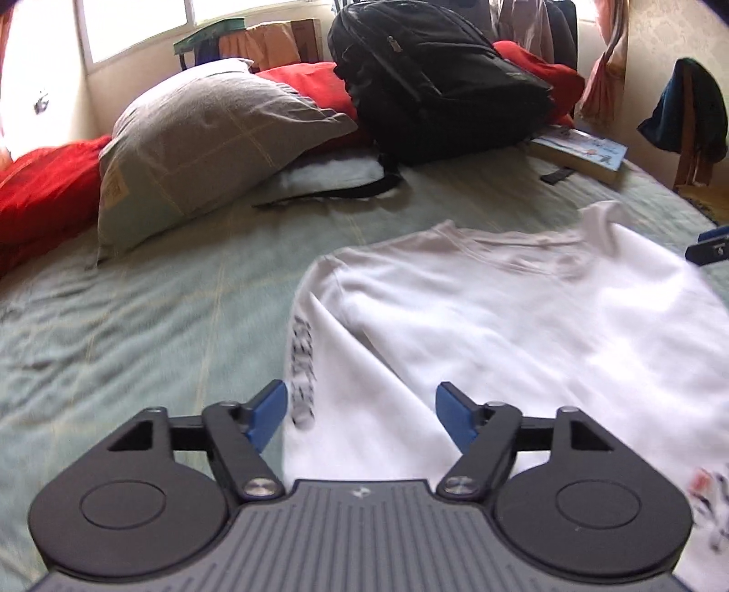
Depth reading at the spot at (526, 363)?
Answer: ~217 mm
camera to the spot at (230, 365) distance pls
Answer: ~250 mm
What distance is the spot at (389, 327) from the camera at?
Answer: ~228 mm
